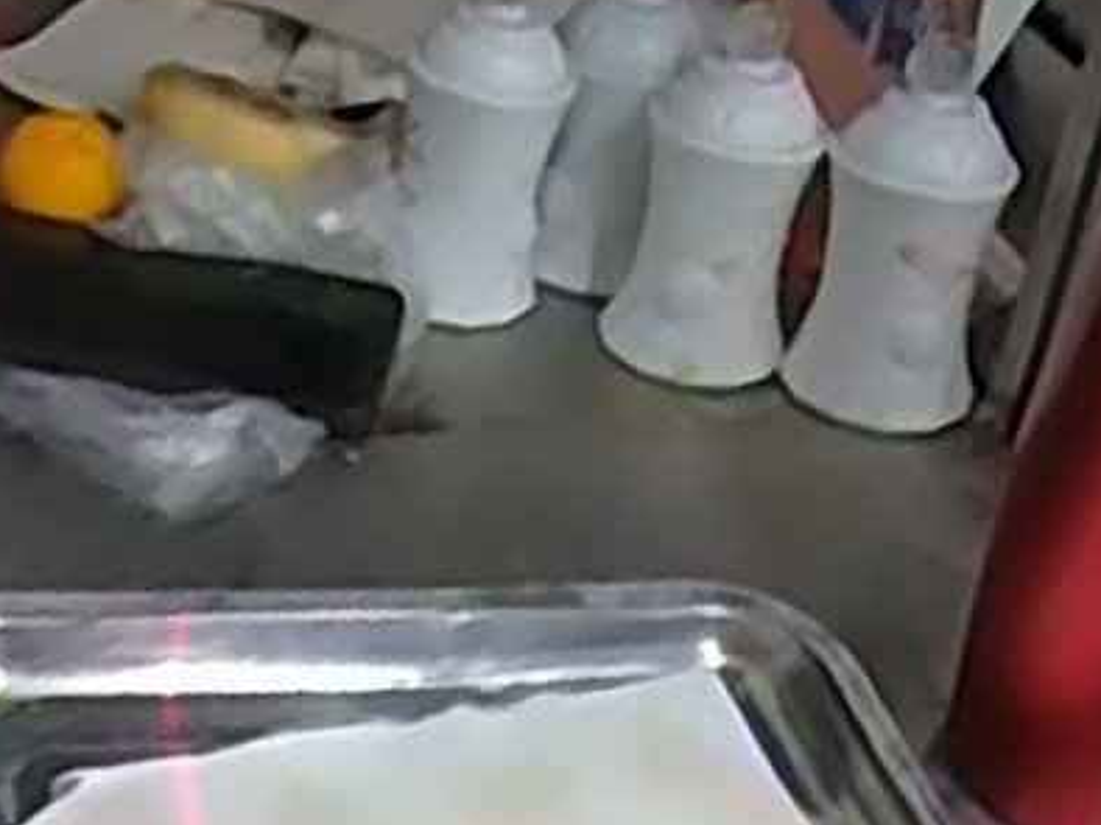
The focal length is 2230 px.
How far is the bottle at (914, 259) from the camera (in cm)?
70.6
